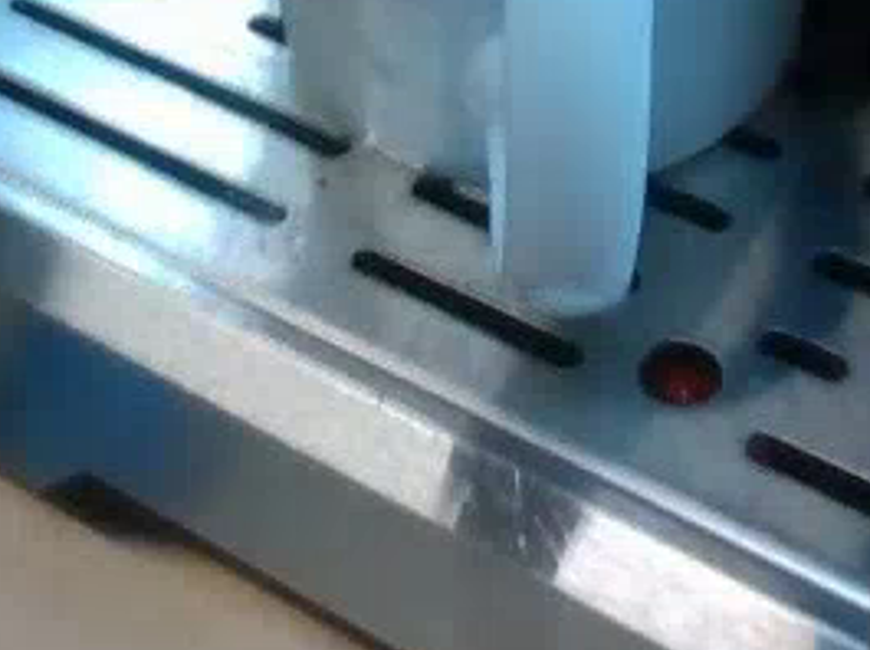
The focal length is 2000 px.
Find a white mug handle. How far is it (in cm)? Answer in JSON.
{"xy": [569, 132], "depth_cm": 21.2}
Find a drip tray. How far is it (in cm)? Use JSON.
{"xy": [50, 208], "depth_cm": 29.4}
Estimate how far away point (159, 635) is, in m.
0.304
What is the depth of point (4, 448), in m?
0.312
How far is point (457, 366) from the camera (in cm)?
26.7
